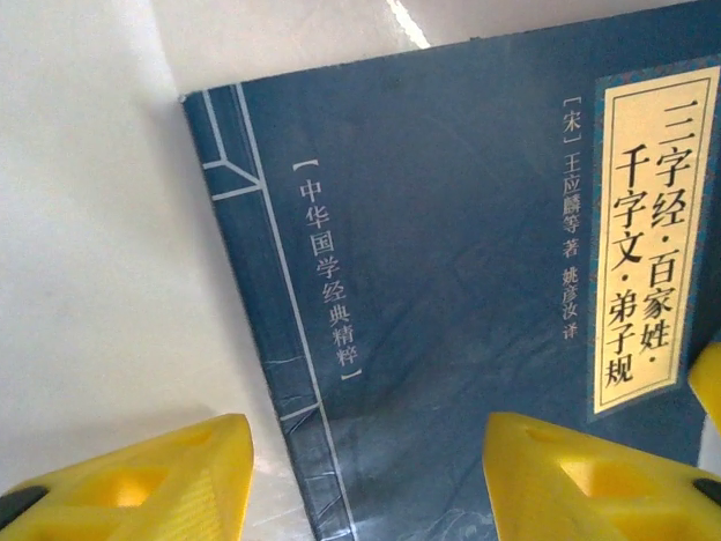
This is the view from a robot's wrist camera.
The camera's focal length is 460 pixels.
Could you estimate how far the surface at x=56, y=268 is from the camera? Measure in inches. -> 3.2
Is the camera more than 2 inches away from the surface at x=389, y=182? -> Yes.
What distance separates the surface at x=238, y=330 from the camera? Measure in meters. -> 0.097
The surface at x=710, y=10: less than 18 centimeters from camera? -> Yes.
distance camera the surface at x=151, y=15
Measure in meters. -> 0.075
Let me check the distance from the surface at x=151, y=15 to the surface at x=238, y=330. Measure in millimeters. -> 60
